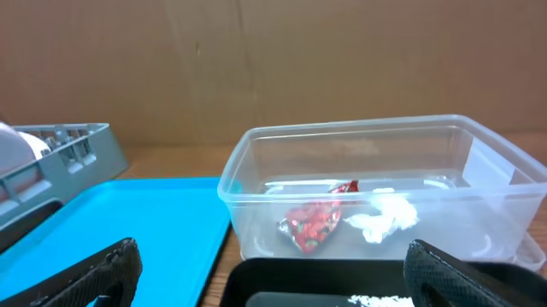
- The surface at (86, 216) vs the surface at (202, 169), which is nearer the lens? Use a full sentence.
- Comparing how far the surface at (86, 216) and the surface at (202, 169) are from the camera, the nearer is the surface at (86, 216).
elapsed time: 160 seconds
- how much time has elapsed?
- 160 seconds
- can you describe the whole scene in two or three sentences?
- a clear plastic tub with a shiny red item and something white inside sits on a wooden surface in front of a plain brown backdrop. to the left there's a bright blue flat surface and a grey rack with something white and rounded in it. a black container is at the bottom, and dark gripper fingers poke in from the lower edges.
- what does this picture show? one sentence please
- a clear plastic container holding a red item and a white item sits on a wooden surface, with a bright blue flat item, a grey rack and a black container around it.
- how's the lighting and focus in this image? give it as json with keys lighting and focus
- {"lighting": "bright enough to see everything, with some glare on the clear plastic", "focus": "slightly soft but objects are easy to make out"}
